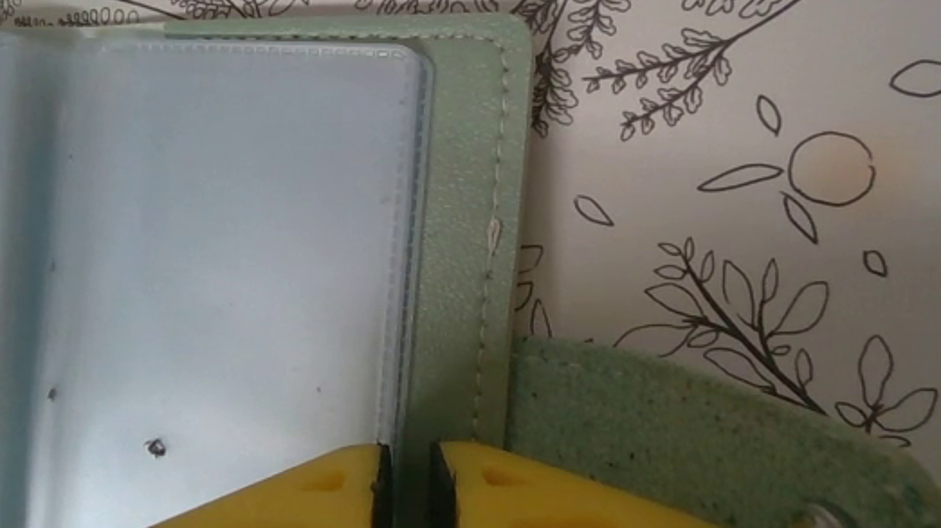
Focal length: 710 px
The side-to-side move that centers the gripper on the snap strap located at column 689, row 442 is 3.2 centimeters to the right.
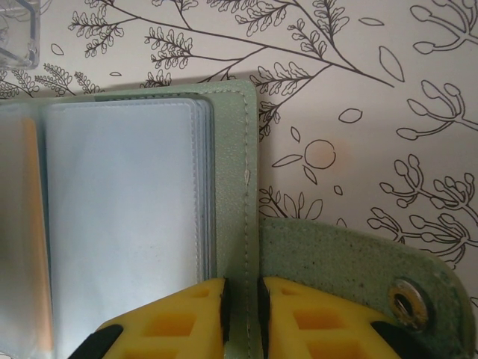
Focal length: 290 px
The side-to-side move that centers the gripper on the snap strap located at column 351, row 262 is 2.7 centimeters to the right.
